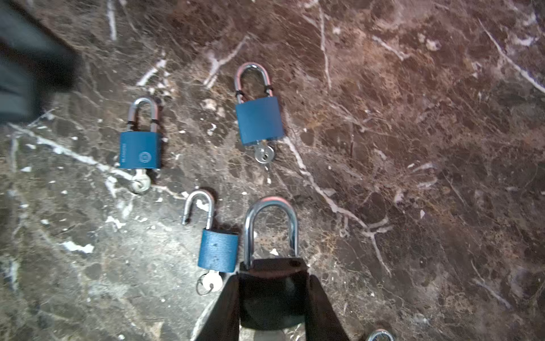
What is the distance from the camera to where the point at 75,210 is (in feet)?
0.65

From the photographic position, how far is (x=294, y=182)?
204 mm

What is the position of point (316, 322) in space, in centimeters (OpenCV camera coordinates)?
(1.7, 4.8, 6.8)

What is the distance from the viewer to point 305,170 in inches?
8.08

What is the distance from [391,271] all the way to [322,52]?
23.3cm

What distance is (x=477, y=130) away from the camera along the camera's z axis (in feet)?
0.69

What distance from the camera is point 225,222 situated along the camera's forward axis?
20.1 cm

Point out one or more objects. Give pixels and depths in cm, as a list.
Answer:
- black padlock [271, 292]: 8.5 cm

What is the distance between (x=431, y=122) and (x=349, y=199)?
0.12 metres

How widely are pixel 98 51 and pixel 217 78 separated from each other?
0.13 meters

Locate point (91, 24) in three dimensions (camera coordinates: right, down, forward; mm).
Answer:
(-194, -155, 208)

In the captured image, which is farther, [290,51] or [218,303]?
[290,51]

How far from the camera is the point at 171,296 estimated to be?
196 mm

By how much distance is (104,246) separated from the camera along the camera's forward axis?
7.77 inches

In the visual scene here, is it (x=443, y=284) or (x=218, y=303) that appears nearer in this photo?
(x=218, y=303)

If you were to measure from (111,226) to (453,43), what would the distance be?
417 millimetres

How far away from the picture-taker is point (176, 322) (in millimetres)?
195
